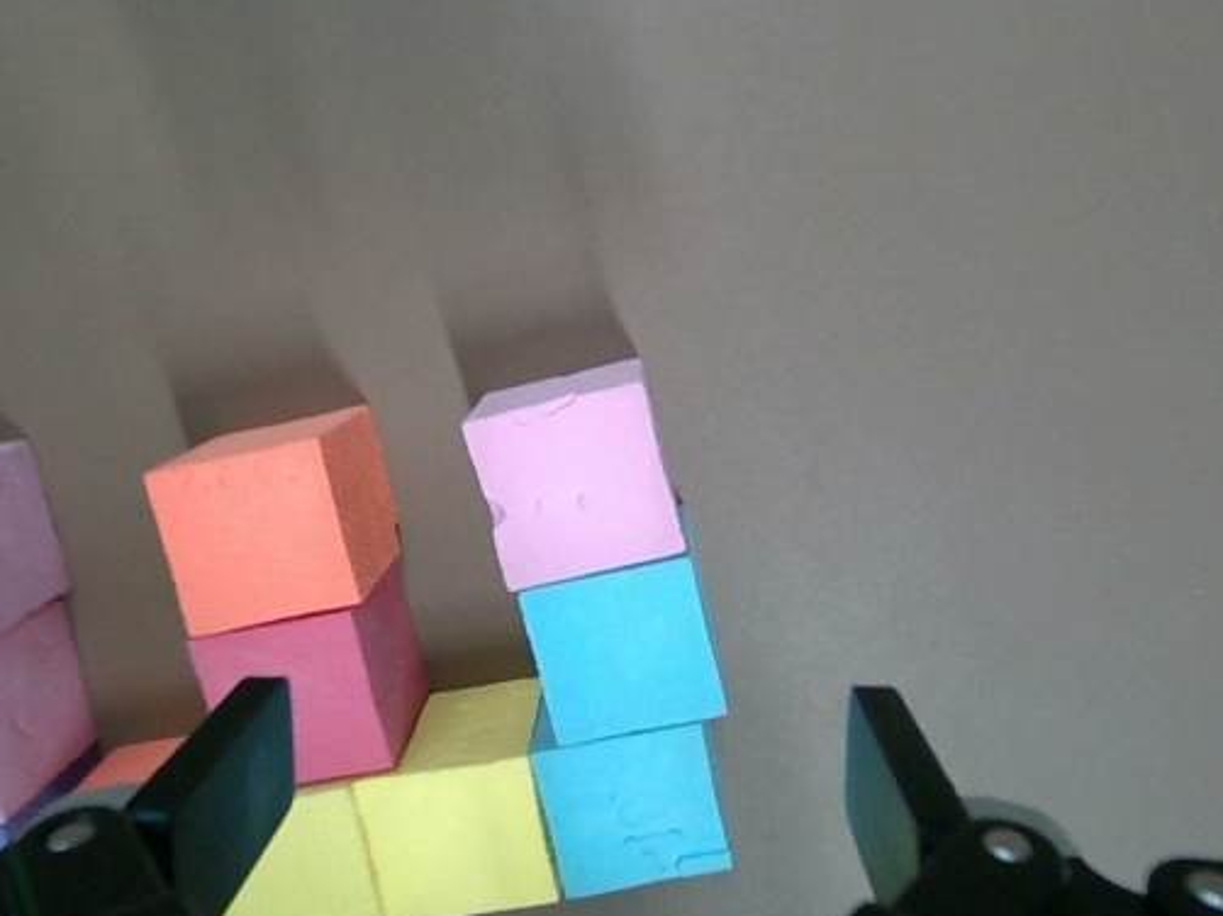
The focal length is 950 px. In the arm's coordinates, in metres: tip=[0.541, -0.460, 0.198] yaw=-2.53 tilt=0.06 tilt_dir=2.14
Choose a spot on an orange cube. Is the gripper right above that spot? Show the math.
Orange cube: at (274, 515)
Going straight down, the gripper lands at: (601, 500)
Error right in the image ≈ -0.109 m
Error up in the image ≈ -0.003 m
Image right, in the arm's axes = (cos(yaw), sin(yaw)) = (cos(-2.53), sin(-2.53)) = (-0.819, -0.574)
Image up, in the arm's axes = (-sin(yaw), cos(yaw)) = (0.574, -0.819)
Move = error right × image right + error up × image up = -0.109 × (-0.819, -0.574) + (-0.003) × (0.574, -0.819) = (0.088, 0.065) m
New position = tip + move = (0.541, -0.460) + (0.088, 0.065) = (0.629, -0.395) m
Distance to move = √(0.088² + 0.065²) = 0.109 m
Lined up (within 0.02 m)? 0.109 ≥ 0.02, so no
